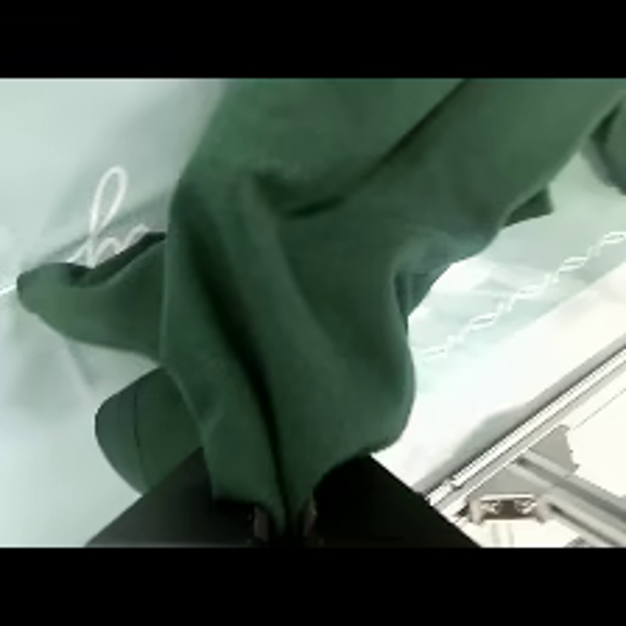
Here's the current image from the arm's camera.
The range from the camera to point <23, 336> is 0.22 meters.
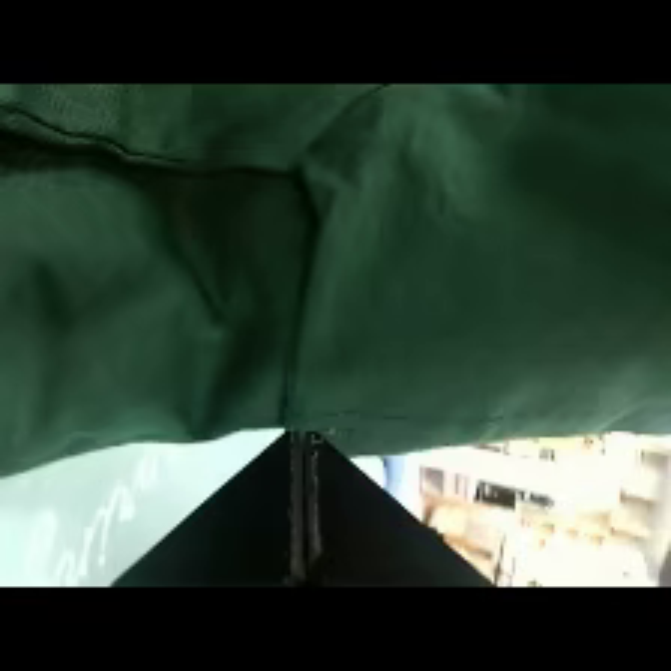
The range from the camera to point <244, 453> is 0.35 meters.
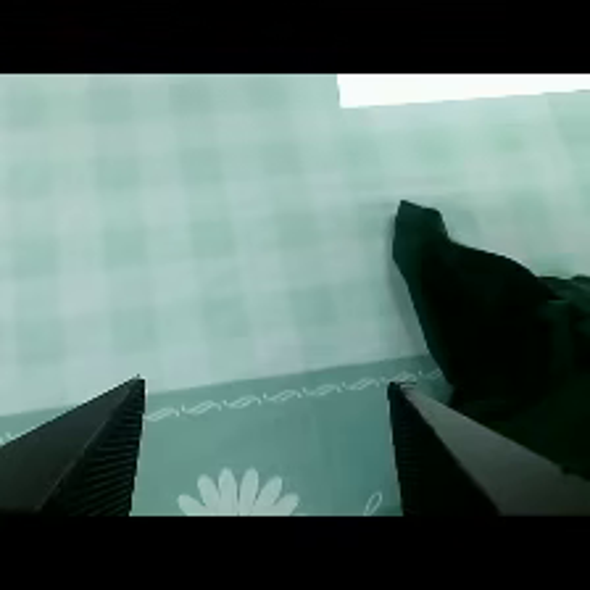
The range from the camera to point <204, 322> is 0.54 meters.
